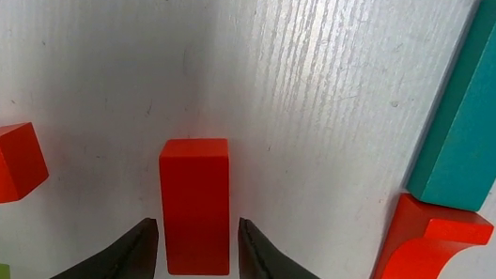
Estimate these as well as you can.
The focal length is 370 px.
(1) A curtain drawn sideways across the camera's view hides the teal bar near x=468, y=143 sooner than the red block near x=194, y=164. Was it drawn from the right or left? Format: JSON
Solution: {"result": "right"}
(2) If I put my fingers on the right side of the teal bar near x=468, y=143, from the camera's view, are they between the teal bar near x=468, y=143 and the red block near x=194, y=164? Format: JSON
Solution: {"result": "no"}
